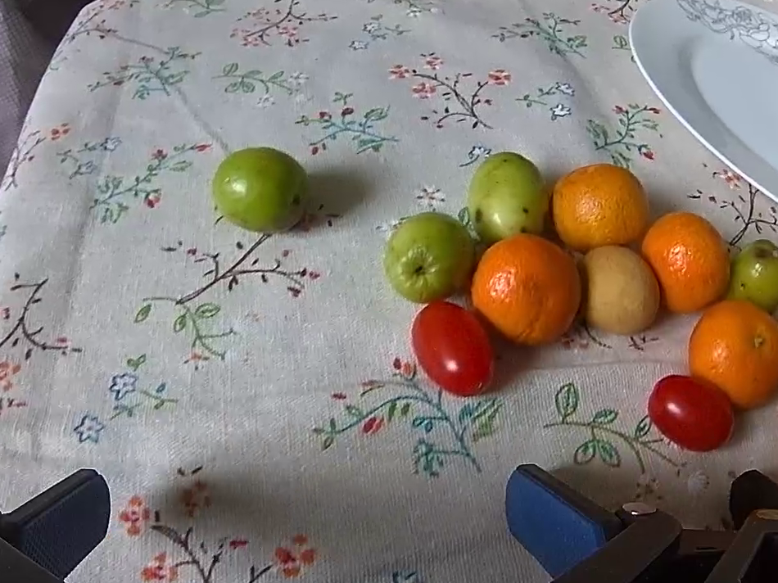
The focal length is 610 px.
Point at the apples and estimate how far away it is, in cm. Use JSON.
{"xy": [259, 190], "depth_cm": 19.4}
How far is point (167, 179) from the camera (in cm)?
23.3
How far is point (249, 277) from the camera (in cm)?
20.1
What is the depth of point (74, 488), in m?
0.12
